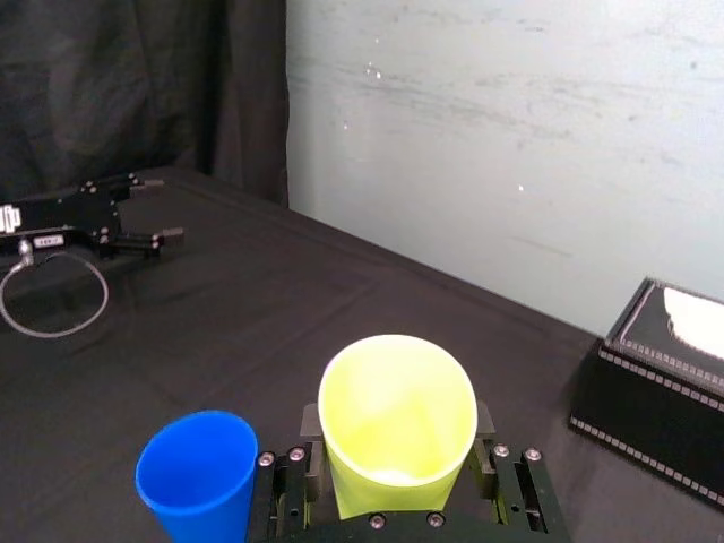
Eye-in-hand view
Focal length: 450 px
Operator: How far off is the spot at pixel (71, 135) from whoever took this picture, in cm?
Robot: 74.2 cm
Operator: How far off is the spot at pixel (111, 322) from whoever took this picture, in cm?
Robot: 46.8 cm
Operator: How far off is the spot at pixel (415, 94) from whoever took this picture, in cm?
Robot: 79.4 cm
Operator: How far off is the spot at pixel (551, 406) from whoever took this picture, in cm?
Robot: 39.1 cm
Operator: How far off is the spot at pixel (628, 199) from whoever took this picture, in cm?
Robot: 63.0 cm
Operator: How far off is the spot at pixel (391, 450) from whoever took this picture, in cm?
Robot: 19.3 cm
